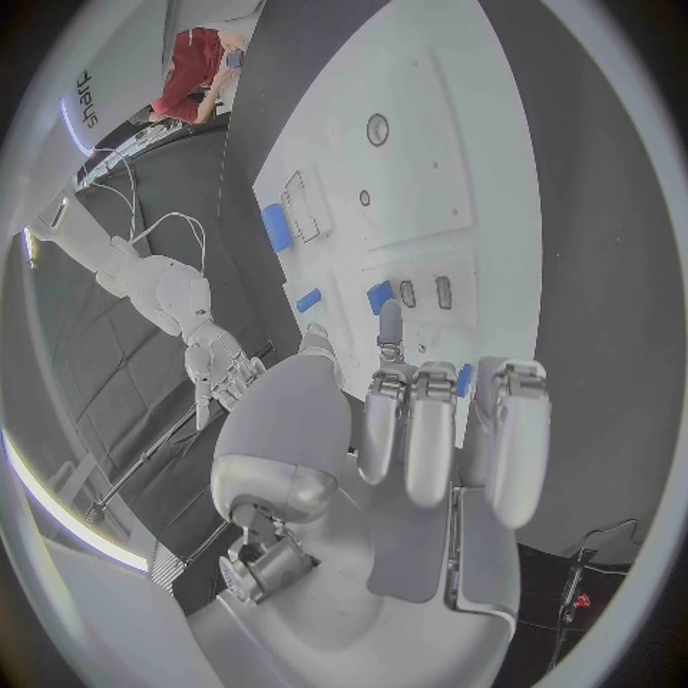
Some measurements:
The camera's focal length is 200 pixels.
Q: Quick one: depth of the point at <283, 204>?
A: I'd estimate 236 millimetres.
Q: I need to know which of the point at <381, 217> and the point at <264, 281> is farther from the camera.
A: Farther: the point at <264, 281>
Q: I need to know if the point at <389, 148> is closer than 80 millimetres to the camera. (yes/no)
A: No
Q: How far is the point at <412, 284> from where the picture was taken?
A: It's about 157 millimetres away.
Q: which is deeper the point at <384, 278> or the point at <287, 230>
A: The point at <287, 230> sits farther back.
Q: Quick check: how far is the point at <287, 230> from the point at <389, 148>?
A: That's roughly 176 millimetres.
